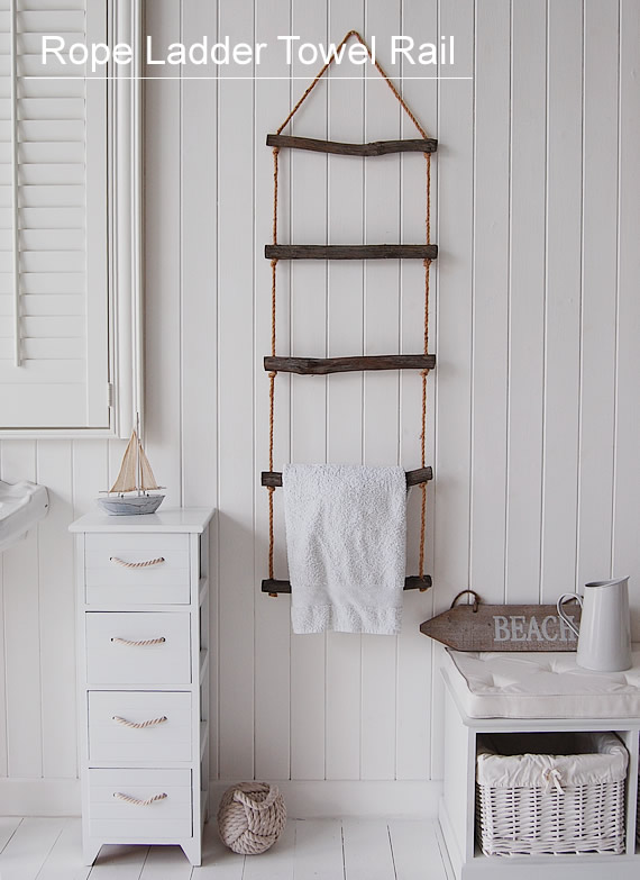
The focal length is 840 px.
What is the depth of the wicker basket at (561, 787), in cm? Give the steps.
Endpoints: (475, 795), (625, 795)
Physical size ≈ 33.9 cm
Size in pixels = 625 - 475 = 150 px
Distance from the camera = focal length × physical size / size in pixels = 840 × 33.9 / 150 = 189.8 cm
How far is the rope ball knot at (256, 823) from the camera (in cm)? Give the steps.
Endpoints: (252, 782), (252, 856)
Physical size ≈ 18.2 cm
Size in pixels = 856 - 782 = 74 px
Distance from the camera = focal length × physical size / size in pixels = 840 × 18.2 / 74 = 206.6 cm
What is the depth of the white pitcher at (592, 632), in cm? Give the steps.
Endpoints: (595, 581), (595, 671)
Physical size ≈ 21.4 cm
Size in pixels = 671 - 581 = 90 px
Distance from the camera = focal length × physical size / size in pixels = 840 × 21.4 / 90 = 199.7 cm
